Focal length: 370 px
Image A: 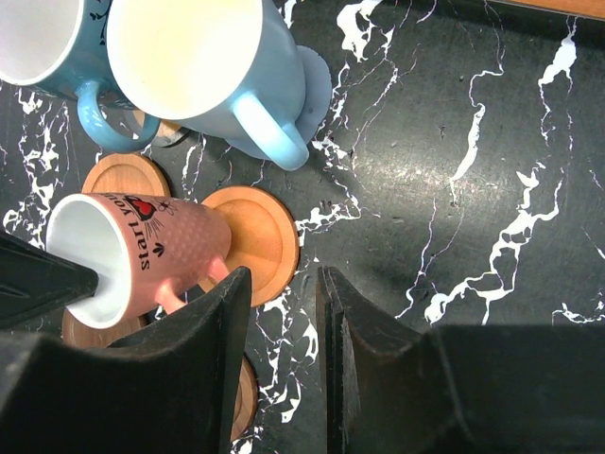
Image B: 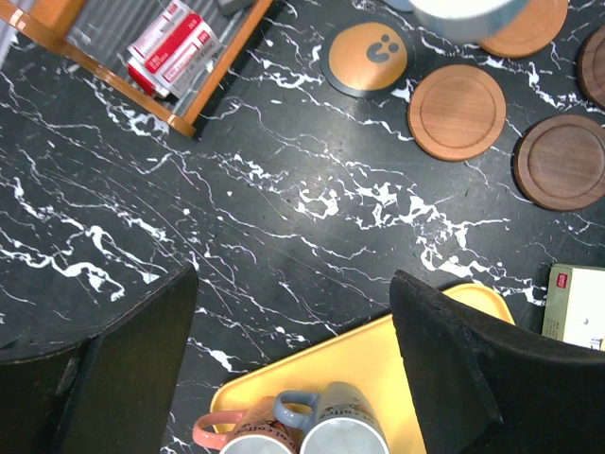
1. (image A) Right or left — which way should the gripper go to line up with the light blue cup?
left
